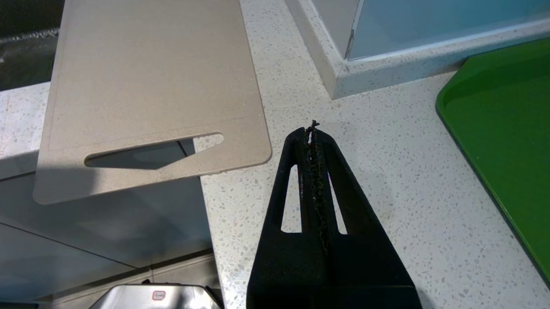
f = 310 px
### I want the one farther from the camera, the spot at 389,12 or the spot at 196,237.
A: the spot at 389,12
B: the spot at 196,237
B: the spot at 196,237

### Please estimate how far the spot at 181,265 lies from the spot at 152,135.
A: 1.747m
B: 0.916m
B: 0.916m

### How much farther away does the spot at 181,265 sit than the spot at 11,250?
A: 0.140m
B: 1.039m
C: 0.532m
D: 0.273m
C: 0.532m

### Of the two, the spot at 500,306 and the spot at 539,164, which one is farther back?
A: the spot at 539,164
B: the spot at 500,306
A: the spot at 539,164

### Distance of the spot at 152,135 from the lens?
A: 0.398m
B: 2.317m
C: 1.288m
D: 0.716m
A: 0.398m

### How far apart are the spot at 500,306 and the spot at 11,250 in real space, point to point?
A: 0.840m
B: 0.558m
A: 0.840m

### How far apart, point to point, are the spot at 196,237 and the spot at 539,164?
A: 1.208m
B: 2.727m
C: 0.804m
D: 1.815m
C: 0.804m

